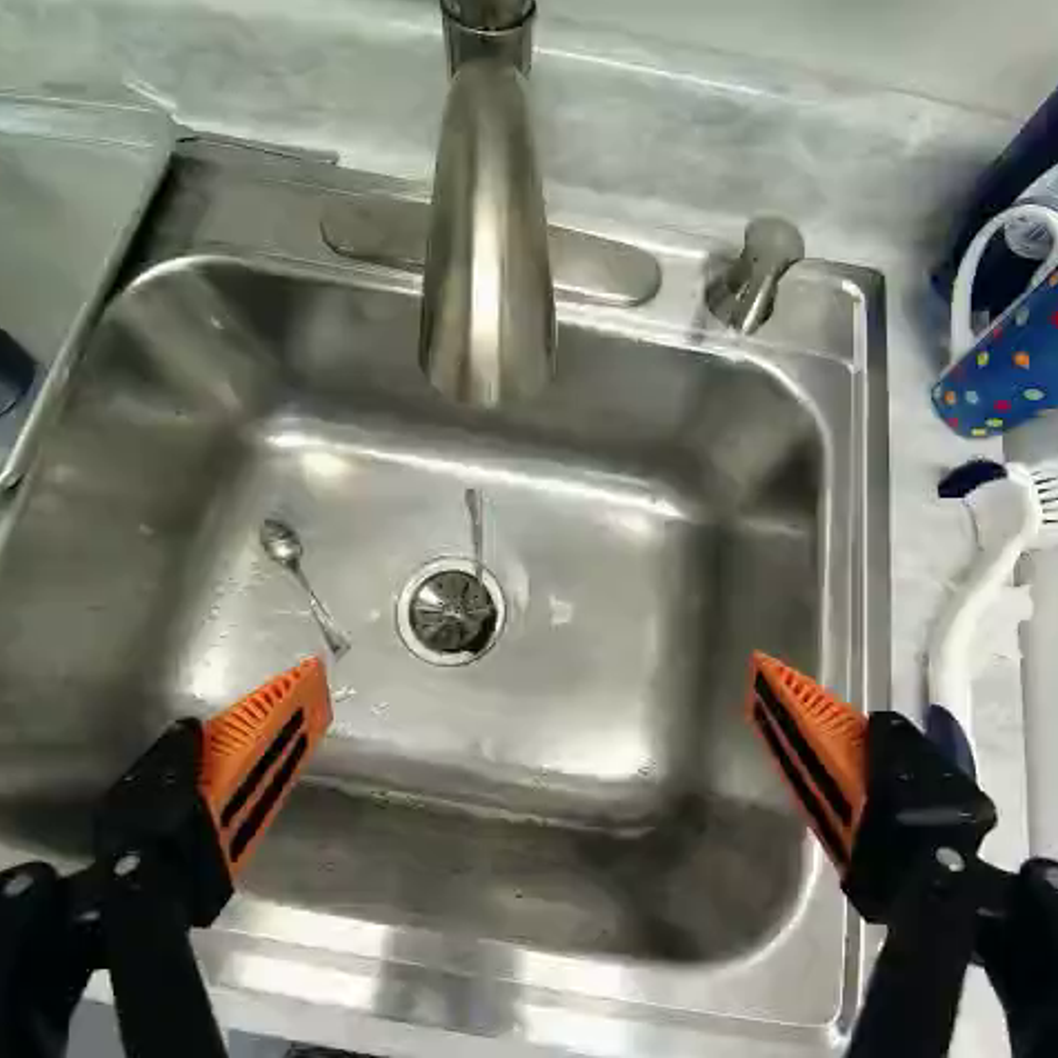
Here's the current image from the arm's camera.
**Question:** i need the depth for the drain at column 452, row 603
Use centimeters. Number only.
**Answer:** 55.4

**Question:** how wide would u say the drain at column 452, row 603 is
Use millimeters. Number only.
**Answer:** 110

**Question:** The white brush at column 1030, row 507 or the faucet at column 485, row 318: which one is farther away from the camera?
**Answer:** white brush

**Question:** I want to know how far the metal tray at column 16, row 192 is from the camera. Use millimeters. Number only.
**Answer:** 402

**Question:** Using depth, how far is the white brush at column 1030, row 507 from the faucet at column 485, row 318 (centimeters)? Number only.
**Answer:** 36.2

